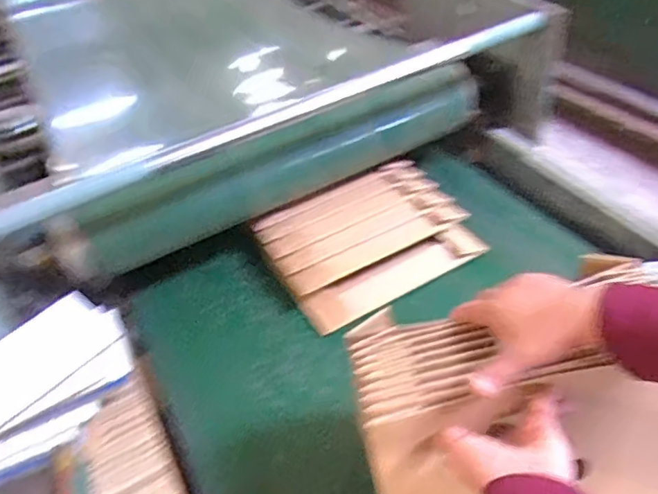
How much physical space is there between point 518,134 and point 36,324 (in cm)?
91.8

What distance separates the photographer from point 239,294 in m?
0.914

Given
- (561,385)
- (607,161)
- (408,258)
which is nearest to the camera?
(561,385)

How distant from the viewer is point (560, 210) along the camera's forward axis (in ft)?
3.390

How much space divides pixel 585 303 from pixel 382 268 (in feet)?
1.625

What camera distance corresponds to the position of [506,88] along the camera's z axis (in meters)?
1.116

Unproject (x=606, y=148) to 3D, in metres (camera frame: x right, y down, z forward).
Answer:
(1.076, -0.381, 2.121)

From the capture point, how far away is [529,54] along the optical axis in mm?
1023

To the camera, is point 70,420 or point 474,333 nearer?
point 474,333

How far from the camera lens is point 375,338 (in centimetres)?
52.7

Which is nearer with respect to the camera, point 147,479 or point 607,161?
point 147,479

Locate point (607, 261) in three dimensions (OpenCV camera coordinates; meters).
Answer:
(0.289, 0.015, 0.568)

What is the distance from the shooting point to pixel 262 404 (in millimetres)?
776

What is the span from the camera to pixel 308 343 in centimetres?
83.3

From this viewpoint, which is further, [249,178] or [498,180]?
[498,180]

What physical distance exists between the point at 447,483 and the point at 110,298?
643 millimetres

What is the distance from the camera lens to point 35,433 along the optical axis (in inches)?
25.64

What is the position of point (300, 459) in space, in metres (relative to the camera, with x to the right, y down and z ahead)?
(-0.036, 0.274, 0.709)

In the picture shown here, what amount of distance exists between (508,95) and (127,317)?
2.821ft

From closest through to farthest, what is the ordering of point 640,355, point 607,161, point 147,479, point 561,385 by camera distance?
point 640,355, point 561,385, point 147,479, point 607,161

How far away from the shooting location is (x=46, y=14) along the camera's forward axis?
1787mm

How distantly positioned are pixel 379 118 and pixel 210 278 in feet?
1.329

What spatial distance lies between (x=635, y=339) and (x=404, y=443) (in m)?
0.211
